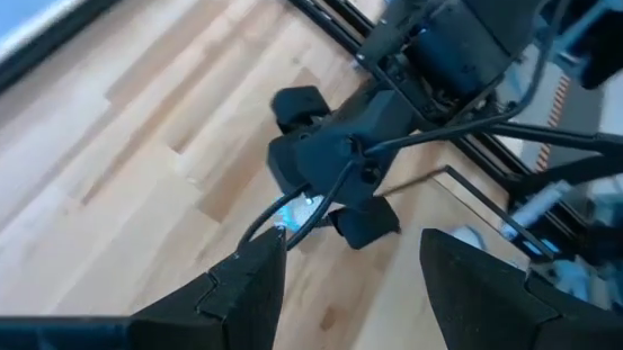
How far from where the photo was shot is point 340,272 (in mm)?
530

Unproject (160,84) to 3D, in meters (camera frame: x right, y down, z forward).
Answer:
(-0.199, -0.119, 0.489)

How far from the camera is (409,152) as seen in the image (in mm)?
657

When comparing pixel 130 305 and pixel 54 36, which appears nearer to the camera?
pixel 130 305

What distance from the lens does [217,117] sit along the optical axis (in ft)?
1.68

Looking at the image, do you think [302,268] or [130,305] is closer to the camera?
[130,305]

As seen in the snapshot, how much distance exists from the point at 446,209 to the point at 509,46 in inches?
9.63

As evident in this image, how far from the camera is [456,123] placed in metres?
0.27

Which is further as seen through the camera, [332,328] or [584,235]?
[584,235]

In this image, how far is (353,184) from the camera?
0.26 meters

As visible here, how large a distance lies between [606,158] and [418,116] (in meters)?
0.52

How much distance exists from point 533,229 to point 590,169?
0.664 ft

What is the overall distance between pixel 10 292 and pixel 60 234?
0.221ft

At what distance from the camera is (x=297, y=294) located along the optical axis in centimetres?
49.3

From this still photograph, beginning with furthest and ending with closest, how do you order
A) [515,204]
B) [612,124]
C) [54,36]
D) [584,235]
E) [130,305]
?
[612,124]
[584,235]
[515,204]
[54,36]
[130,305]

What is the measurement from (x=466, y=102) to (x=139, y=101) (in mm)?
393

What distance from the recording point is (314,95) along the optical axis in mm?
412

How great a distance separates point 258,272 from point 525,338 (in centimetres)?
5.0

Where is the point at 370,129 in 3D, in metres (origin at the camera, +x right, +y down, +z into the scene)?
(0.039, -0.030, 0.244)

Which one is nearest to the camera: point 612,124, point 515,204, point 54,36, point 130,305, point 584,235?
point 130,305

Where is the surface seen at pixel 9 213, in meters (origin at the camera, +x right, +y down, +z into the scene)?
(-0.313, 0.040, 0.381)

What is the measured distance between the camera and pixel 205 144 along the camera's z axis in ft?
1.62

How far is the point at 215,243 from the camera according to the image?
46.4 centimetres
